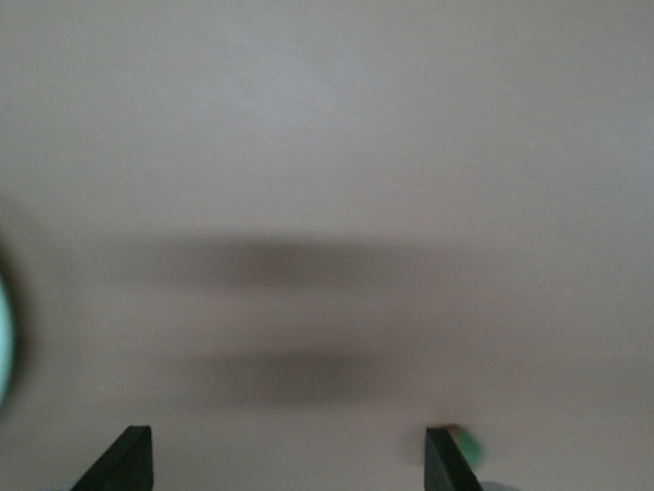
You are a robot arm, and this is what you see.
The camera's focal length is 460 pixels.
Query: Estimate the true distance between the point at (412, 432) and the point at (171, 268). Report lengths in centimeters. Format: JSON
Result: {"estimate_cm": 19.5}
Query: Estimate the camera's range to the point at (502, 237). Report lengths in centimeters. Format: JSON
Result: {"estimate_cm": 29.7}
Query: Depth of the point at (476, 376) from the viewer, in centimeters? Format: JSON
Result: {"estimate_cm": 31.1}
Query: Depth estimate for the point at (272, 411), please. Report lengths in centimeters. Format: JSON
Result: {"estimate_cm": 30.2}
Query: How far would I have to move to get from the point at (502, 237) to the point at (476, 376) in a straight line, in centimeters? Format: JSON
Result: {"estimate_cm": 9.6}
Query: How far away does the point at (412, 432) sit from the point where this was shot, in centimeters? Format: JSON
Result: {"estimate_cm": 31.4}
